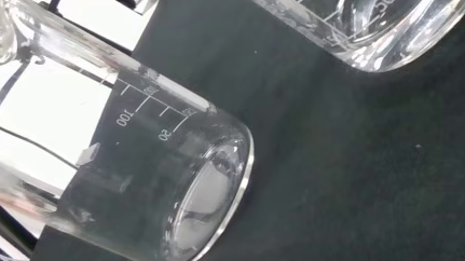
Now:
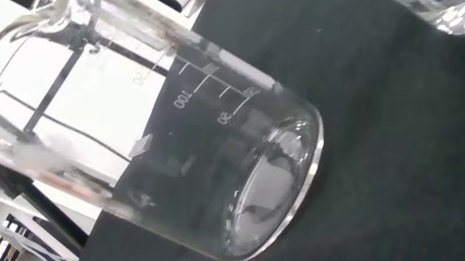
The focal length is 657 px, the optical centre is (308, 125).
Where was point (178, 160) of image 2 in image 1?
[120, 176]
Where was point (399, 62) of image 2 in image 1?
[320, 91]
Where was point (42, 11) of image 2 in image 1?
out of view
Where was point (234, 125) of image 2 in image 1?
[173, 144]
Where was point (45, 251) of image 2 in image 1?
out of view
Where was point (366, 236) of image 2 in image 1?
[282, 249]
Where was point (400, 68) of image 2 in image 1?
[320, 97]
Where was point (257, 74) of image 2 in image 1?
[193, 97]
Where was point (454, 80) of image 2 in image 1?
[361, 112]
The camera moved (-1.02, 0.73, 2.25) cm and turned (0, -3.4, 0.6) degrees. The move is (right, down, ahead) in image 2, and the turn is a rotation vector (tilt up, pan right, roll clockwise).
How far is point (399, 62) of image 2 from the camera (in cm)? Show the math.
In image 1: (320, 91)
Lens distortion: small
Without the rotation = (320, 91) rotated by (0, 3.4, -0.6) degrees = (359, 91)
Parallax in x = 359 − 399 = -40 px
Pixels from centre = 359 − 308 = 51 px
Depth = (focal length × move right − pixels from centre × move ahead) / parallax = (657 × (-1.02) − 51 × 2.25) / (-40) = (-670.14 − 114.75) / (-40) = -784.89 / (-40) = 19.6 cm
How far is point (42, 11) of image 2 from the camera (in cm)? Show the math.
In image 1: out of view, so can't triangulate
Estimated depth ≈ 17.4 cm
